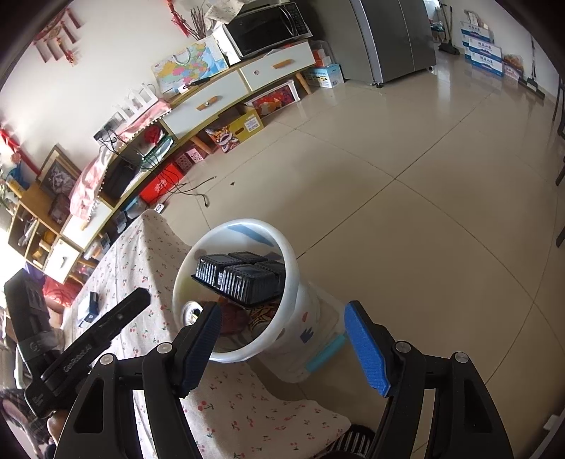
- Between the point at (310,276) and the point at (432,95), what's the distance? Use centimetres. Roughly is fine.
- 124 centimetres.
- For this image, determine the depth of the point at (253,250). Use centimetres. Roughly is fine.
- 34 centimetres.
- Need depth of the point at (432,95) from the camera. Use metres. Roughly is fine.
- 0.78 metres.
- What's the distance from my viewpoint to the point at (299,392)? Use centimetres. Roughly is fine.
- 42 centimetres.
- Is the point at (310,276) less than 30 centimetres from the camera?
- No.
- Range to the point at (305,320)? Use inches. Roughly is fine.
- 12 inches.
